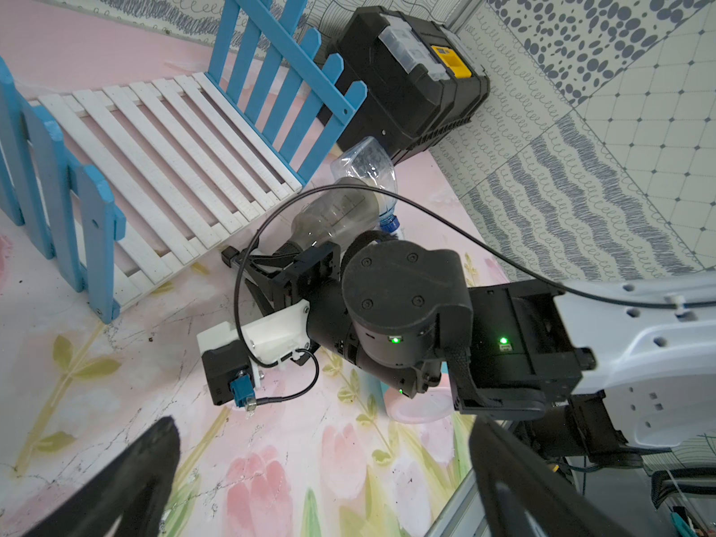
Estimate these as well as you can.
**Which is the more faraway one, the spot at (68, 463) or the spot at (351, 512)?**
The spot at (351, 512), by depth.

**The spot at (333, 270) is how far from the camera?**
That's 28.2 cm.

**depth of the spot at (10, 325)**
Estimated at 19.7 cm.

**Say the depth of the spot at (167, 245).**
Roughly 27.8 cm.

